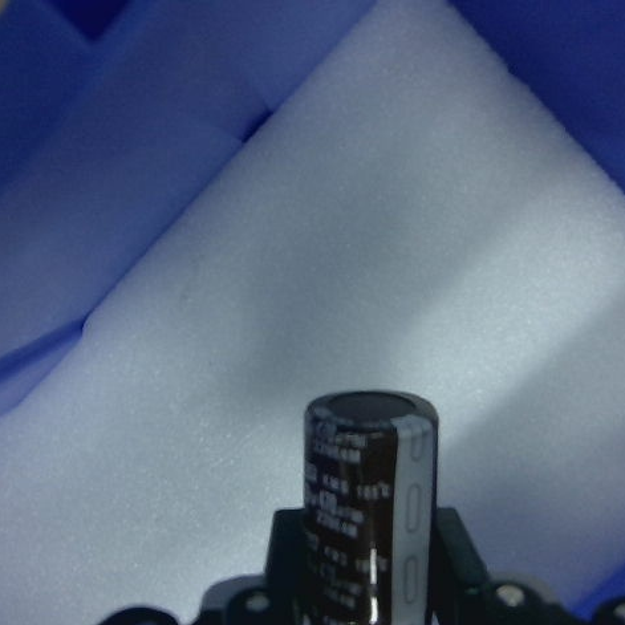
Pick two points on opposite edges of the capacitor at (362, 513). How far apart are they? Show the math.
Real size ≈ 2.8 cm
Edges: (304, 513), (433, 513)
Size in pixels = 433 − 304 = 129 px
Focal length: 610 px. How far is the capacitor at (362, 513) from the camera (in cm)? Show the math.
Depth = focal length × real size / size in pixels = 610 × 2.8 / 129 = 13.2 cm
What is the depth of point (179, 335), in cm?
21.3
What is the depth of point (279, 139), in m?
0.199
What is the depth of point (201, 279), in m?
0.209
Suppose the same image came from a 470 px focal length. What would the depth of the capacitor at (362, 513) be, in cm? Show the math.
Depth = focal length × real size / size in pixels = 470 × 2.8 / 129 = 10.2 cm
